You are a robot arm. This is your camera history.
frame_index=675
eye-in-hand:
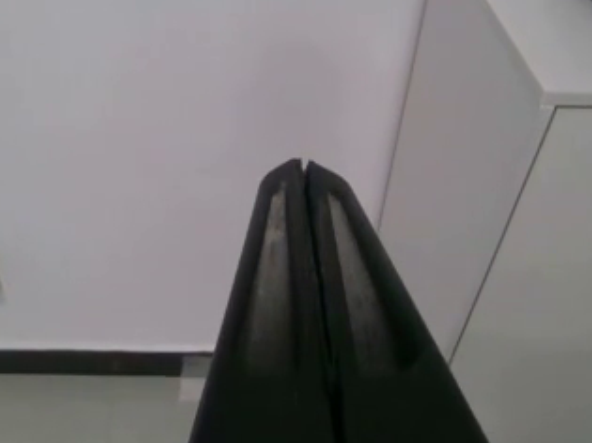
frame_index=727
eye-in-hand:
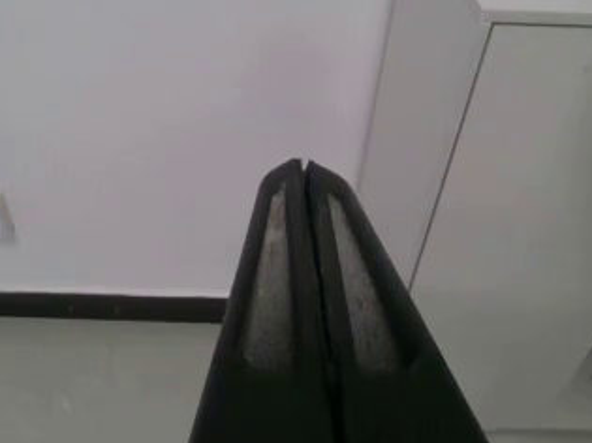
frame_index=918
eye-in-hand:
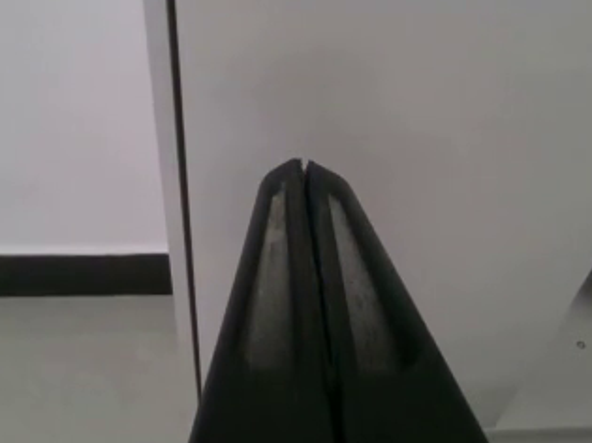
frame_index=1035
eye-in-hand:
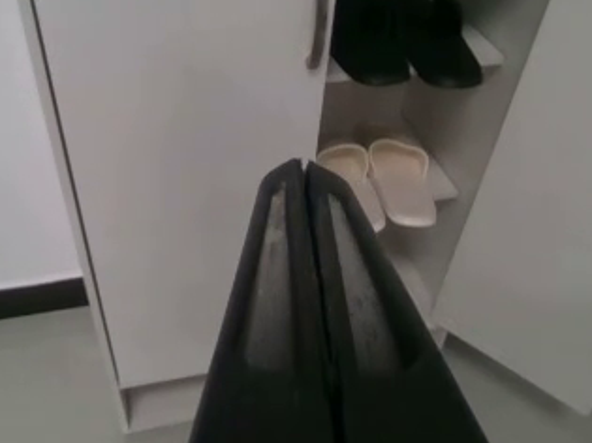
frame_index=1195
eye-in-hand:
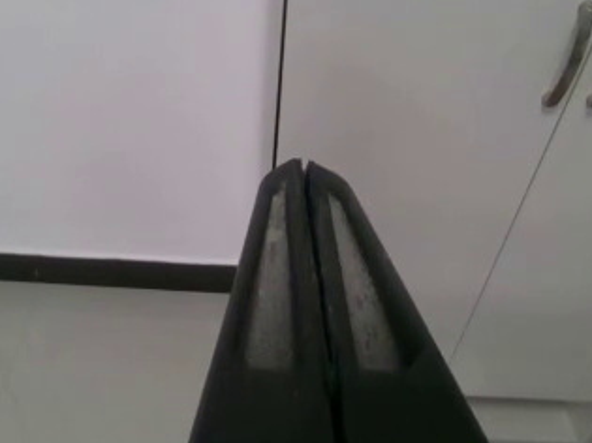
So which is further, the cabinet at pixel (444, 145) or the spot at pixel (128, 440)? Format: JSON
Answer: {"answer": "spot at pixel (128, 440)"}
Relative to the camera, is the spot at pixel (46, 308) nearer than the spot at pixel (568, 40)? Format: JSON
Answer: {"answer": false}
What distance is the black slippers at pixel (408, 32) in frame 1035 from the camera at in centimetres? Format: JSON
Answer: {"answer_cm": 69.0}
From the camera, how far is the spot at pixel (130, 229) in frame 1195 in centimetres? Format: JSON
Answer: {"answer_cm": 99.9}
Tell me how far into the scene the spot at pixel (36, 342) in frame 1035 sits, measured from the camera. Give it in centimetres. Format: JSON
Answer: {"answer_cm": 99.9}
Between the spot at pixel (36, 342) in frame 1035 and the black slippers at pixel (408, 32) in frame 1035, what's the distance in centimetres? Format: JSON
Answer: {"answer_cm": 75.4}
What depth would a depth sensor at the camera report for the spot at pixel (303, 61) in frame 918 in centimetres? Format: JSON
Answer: {"answer_cm": 25.0}
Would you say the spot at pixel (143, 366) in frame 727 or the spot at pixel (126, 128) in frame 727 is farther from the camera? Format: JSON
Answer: {"answer": "spot at pixel (143, 366) in frame 727"}
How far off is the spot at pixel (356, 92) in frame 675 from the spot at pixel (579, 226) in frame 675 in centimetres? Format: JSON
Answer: {"answer_cm": 30.8}
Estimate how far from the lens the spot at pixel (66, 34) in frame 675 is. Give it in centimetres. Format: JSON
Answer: {"answer_cm": 59.6}
